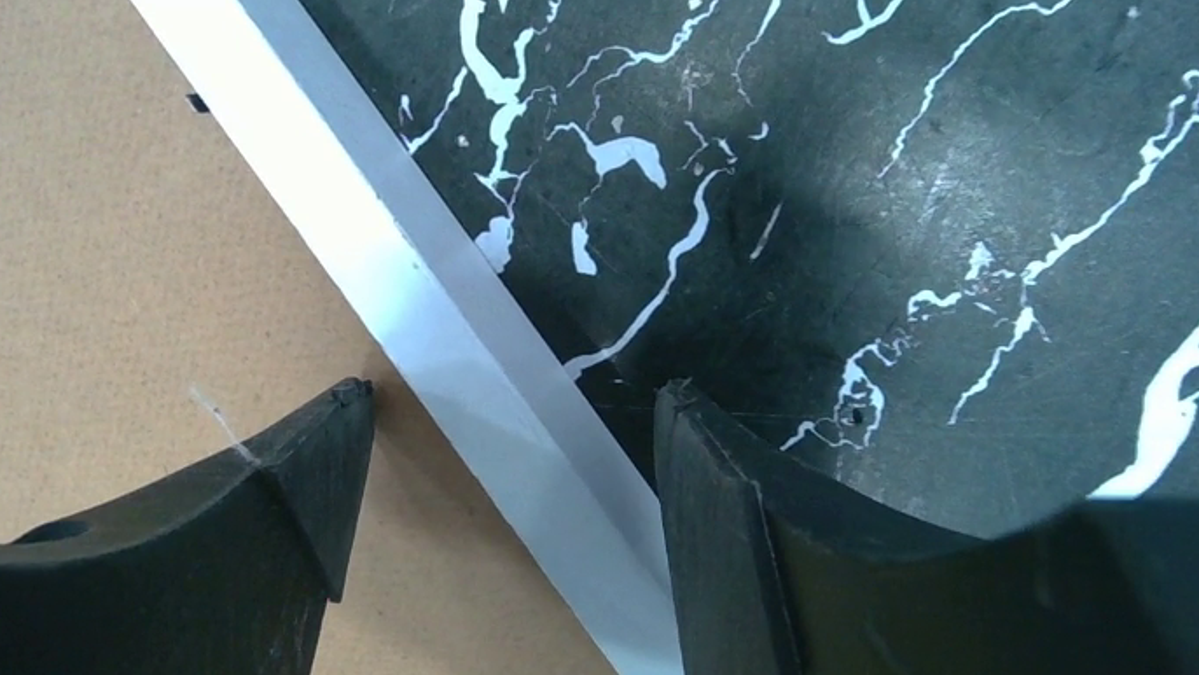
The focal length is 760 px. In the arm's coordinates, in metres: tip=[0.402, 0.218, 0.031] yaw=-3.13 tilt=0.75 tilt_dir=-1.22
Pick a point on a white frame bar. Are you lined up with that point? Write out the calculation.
White frame bar: at (235, 30)
Going straight down, the gripper lands at: (508, 394)
Offset right in the image ~ -0.048 m
Offset up in the image ~ 0.069 m
Image right, in the arm's axes = (cos(yaw), sin(yaw)) = (cos(-3.13), sin(-3.13)) = (-1.000, -0.012)
Image up, in the arm's axes = (-sin(yaw), cos(yaw)) = (0.012, -1.000)
Move = offset right * image right + offset up * image up = -0.048 * (-1.000, -0.012) + 0.069 * (0.012, -1.000) = (0.049, -0.068) m
Goal = tip + move = (0.402, 0.218) + (0.049, -0.068) = (0.451, 0.150) m
Distance to move = sqrt(0.049**2 + (-0.068)**2) = 0.084 m
Lined up (within 0.02 m)? 0.084 >= 0.02, so no
